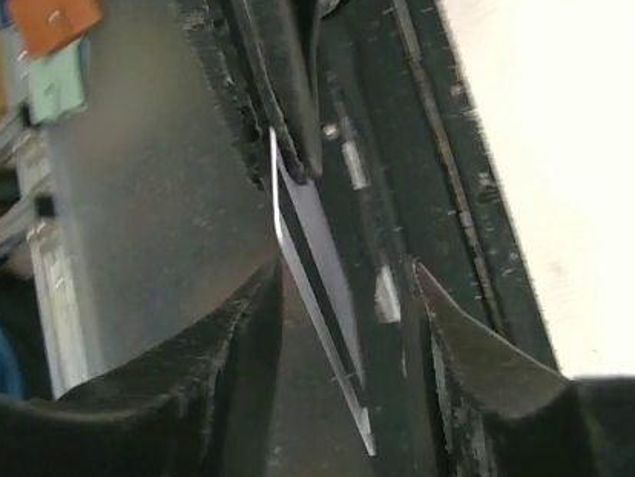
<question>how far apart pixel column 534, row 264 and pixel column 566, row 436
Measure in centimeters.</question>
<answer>32.5 centimeters.</answer>
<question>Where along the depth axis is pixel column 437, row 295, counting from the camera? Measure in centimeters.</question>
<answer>11.8 centimeters.</answer>
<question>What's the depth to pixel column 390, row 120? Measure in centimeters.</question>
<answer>41.1 centimeters.</answer>
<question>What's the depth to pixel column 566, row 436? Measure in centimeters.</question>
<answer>4.2 centimeters.</answer>
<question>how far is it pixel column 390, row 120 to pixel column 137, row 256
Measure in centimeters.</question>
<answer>33.6 centimeters.</answer>
